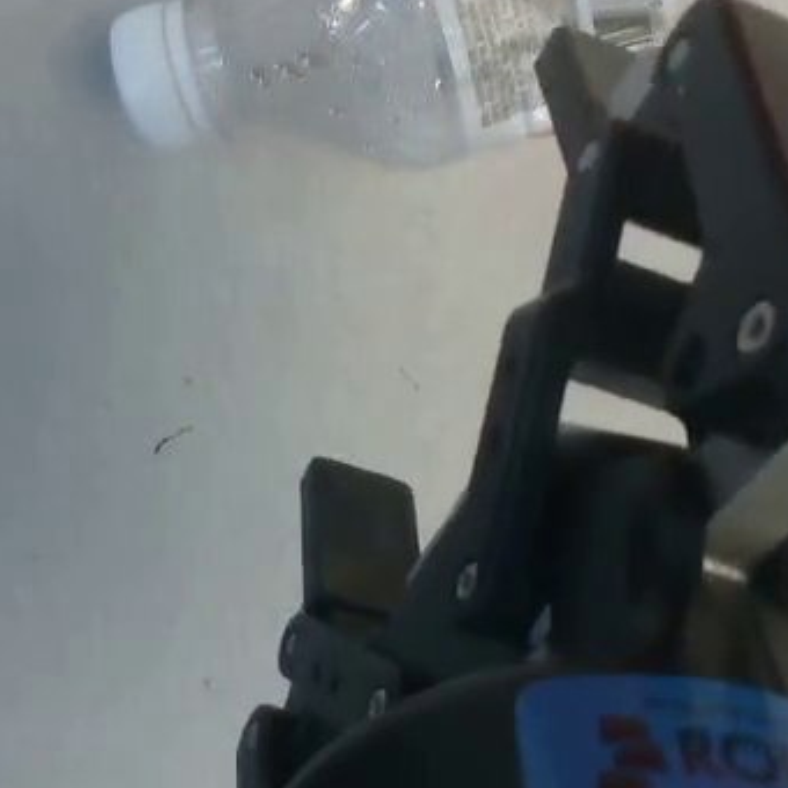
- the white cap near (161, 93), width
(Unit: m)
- About 0.017 metres.
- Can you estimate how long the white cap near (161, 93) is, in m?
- close to 0.032 metres
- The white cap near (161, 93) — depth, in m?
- It's about 0.316 metres away.
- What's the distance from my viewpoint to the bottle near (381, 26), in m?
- Roughly 0.291 metres from the viewpoint.
